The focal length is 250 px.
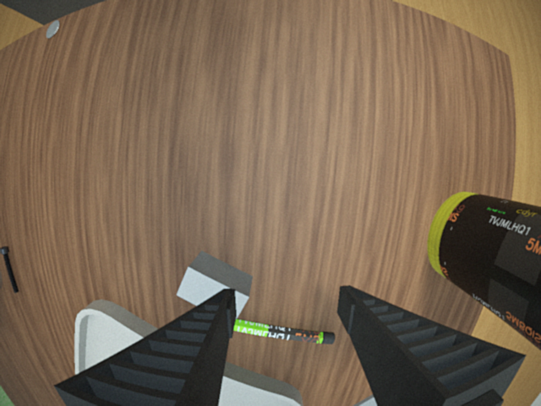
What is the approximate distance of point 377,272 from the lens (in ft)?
0.515

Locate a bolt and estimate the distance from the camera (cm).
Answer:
(8, 265), 15.8 cm

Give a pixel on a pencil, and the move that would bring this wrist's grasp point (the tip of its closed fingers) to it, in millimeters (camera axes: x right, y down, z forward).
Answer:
[284,332], offset (1, 42, 42)

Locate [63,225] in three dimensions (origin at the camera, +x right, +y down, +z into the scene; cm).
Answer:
(-17.1, 1.9, 15.6)

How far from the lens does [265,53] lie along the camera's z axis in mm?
137

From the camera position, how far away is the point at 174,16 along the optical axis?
0.132m

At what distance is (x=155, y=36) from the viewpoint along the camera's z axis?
134mm

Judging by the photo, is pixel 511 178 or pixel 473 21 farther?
pixel 473 21

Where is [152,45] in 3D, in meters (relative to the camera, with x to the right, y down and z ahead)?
(-0.082, -0.110, 0.135)

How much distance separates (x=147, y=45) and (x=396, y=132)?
7.08 inches

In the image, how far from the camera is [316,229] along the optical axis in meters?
0.153

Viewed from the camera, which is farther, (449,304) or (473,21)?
(473,21)

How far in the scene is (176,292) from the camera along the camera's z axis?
0.161m

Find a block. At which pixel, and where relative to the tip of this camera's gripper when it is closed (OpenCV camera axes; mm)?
(213, 280), offset (-40, -6, 15)

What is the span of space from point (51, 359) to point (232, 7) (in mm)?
425

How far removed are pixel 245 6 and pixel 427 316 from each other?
0.273 meters

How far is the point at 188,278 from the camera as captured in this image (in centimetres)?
13.0

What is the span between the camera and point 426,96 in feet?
0.453

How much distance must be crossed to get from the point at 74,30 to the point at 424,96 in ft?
0.940

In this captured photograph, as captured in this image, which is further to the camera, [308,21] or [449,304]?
[449,304]

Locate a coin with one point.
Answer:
[53,29]
